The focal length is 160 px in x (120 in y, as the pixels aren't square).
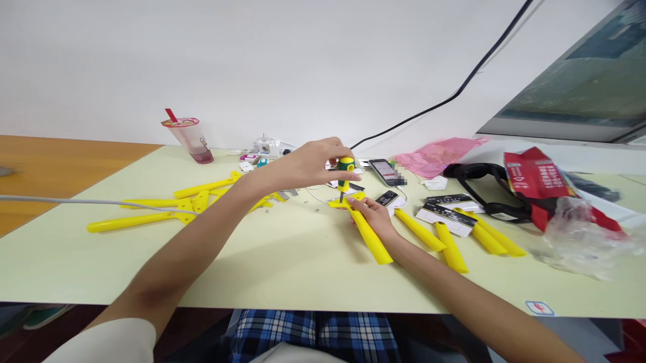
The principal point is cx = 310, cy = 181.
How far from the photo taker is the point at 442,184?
0.53m

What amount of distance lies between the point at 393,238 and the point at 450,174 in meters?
0.46

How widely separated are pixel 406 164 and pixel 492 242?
14.90 inches

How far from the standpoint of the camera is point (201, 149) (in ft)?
1.72

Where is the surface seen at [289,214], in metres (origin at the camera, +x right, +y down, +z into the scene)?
(-0.053, 0.111, 0.408)

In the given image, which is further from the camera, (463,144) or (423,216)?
(463,144)

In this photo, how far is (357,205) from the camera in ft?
1.15

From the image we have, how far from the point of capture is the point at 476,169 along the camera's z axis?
0.51 meters

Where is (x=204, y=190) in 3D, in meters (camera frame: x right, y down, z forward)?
(-0.288, 0.030, 0.435)

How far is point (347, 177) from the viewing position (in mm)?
250

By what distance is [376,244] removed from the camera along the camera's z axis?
30.1cm

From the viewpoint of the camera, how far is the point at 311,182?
0.721 ft

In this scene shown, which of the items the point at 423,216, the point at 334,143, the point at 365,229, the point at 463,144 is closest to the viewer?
the point at 334,143

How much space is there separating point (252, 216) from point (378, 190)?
0.39 metres

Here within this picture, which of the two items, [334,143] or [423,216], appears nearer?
[334,143]

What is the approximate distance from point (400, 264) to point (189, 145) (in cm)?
69.2

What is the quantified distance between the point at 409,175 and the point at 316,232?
17.90 inches

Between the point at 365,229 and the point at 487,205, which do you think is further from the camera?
the point at 487,205

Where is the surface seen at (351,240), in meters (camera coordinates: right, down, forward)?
(0.095, 0.176, 0.363)

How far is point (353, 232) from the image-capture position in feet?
1.25

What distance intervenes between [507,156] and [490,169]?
0.530ft

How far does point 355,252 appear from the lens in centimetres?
34.3

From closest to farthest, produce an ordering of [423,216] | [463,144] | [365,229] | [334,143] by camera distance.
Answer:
[334,143]
[365,229]
[423,216]
[463,144]
